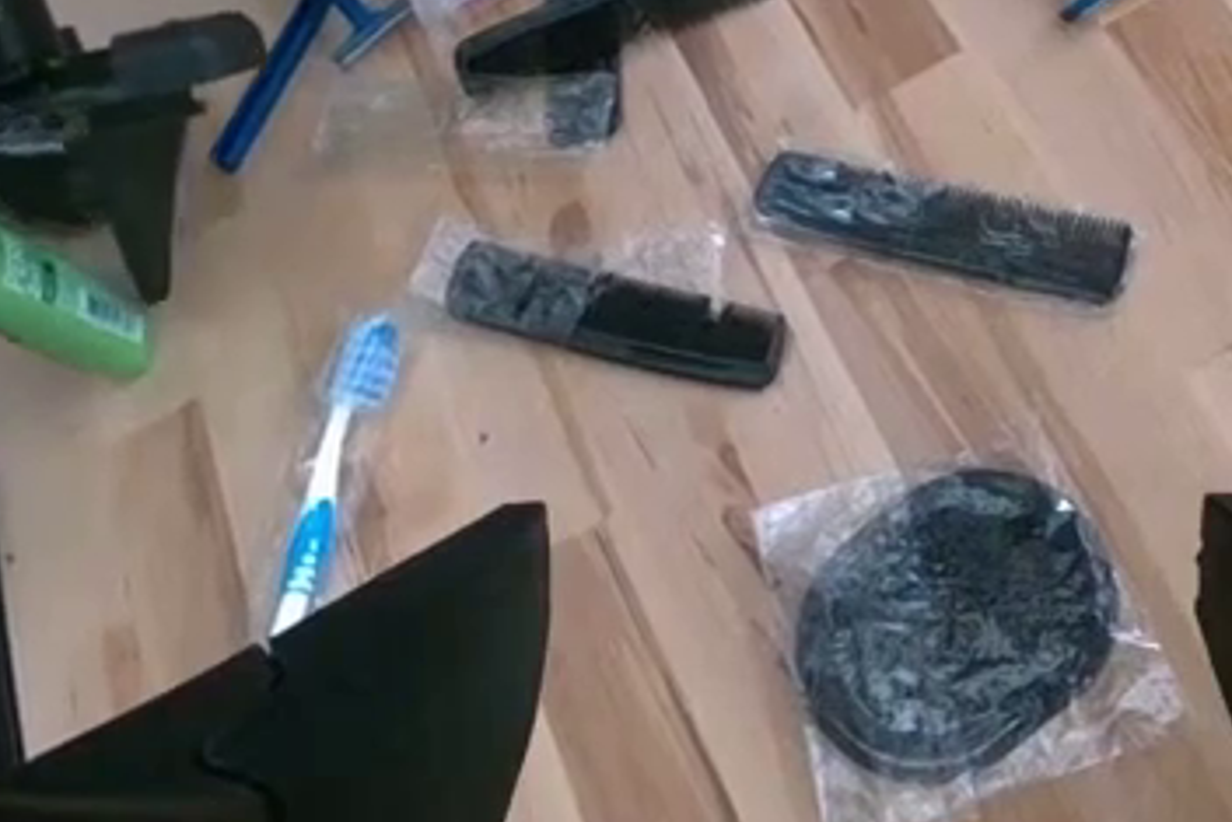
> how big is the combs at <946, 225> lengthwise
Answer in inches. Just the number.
5.0
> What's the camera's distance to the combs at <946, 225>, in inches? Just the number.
14.7
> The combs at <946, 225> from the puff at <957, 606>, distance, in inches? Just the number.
4.9
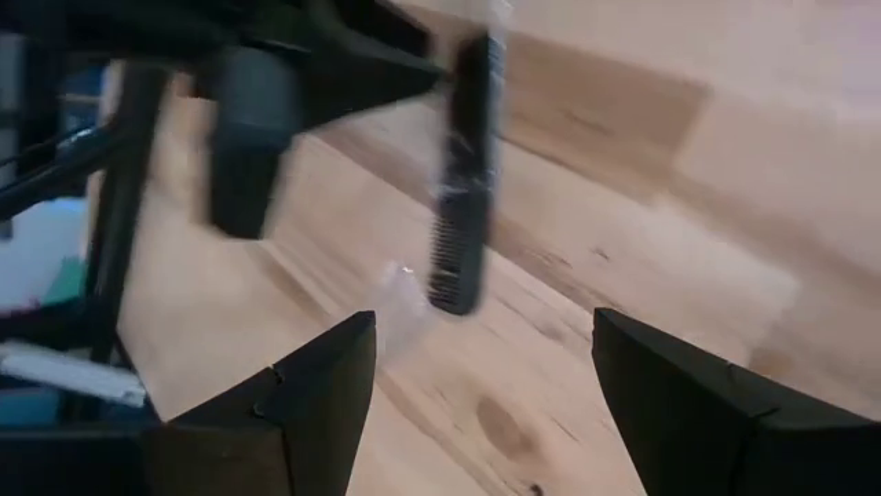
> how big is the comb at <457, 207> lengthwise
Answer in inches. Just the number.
5.2
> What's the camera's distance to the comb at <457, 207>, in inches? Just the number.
8.3
